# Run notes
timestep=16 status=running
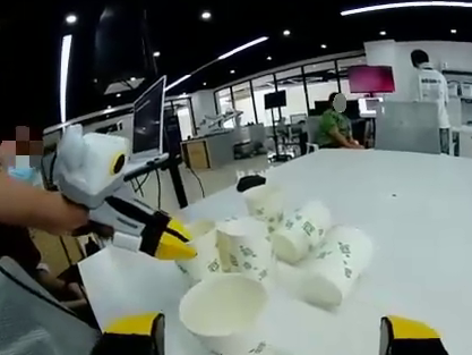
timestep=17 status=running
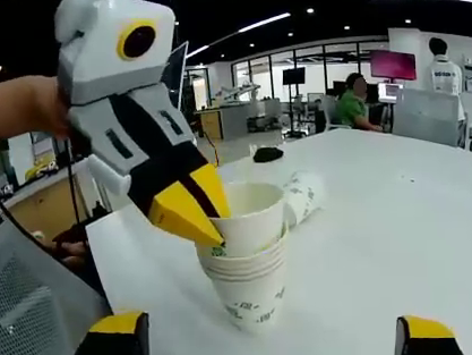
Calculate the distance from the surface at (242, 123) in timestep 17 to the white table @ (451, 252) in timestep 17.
Just about 5.01 metres.
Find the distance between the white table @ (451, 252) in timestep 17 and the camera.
Roughly 0.22 metres from the viewpoint.
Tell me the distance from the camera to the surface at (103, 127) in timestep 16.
The surface at (103, 127) in timestep 16 sits about 5.32 metres away.
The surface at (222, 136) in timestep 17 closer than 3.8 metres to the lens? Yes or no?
No
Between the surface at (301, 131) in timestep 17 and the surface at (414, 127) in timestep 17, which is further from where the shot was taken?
The surface at (301, 131) in timestep 17 is further.
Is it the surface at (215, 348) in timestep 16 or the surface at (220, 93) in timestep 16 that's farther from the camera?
The surface at (220, 93) in timestep 16 lies farther out.
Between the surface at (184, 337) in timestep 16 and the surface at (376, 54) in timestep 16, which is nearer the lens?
It's the surface at (184, 337) in timestep 16.
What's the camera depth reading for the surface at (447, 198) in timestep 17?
The depth is 0.36 metres.
